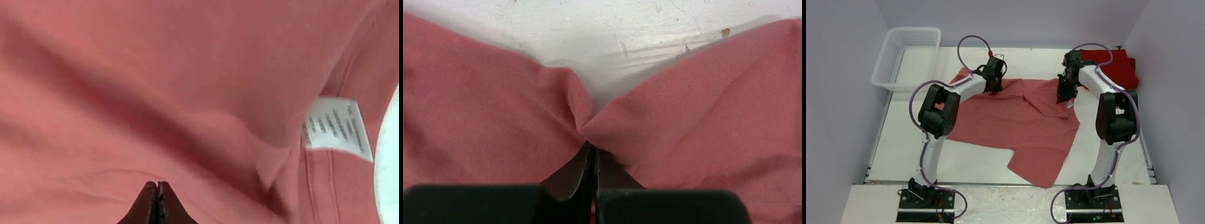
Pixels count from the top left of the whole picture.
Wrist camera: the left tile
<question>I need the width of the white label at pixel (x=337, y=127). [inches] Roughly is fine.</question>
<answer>1 inch</answer>
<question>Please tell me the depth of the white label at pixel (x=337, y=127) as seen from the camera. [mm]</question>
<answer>165 millimetres</answer>
